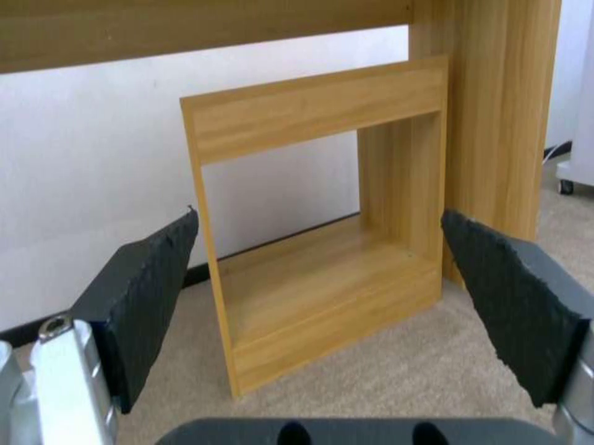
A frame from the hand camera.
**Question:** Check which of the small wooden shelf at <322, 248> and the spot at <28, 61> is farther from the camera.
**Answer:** The small wooden shelf at <322, 248>

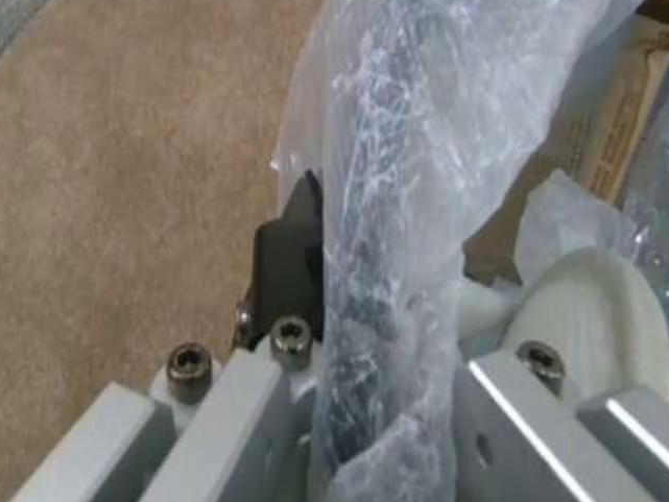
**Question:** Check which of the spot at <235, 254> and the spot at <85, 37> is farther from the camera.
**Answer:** The spot at <85, 37>

